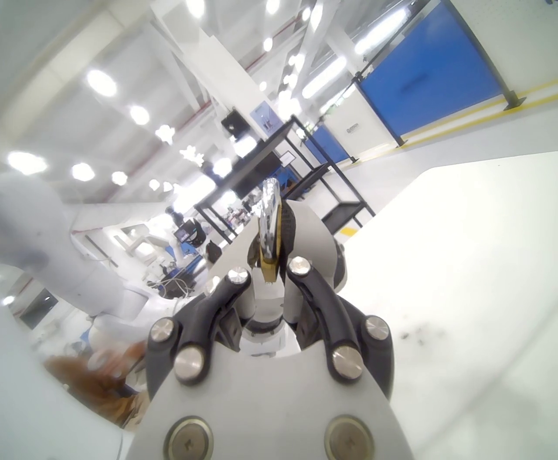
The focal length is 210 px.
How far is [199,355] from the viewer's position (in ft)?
0.21

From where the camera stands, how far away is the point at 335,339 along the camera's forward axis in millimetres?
66

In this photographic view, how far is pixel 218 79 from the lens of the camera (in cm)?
318.1

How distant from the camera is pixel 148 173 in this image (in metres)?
5.04

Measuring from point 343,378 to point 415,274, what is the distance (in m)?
0.37

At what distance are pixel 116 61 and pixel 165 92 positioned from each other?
45.45 inches

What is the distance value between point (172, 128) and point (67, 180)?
7.524 feet

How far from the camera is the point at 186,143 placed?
515.5 cm

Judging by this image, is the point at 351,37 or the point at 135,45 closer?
the point at 135,45

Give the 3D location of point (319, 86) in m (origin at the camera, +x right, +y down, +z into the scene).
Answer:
(1.086, -3.385, 5.127)

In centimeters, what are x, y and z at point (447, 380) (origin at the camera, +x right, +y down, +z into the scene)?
(18.4, 16.8, 20.7)

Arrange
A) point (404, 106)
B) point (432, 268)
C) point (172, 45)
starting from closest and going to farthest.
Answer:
point (432, 268) → point (404, 106) → point (172, 45)

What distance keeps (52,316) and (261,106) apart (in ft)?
19.25

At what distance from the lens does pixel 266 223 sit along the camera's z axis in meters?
0.13

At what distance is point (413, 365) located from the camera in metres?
0.25

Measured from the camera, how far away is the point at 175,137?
492.9 centimetres

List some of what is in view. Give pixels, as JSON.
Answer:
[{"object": "lock", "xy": [268, 263]}]

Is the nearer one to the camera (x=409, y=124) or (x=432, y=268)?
(x=432, y=268)
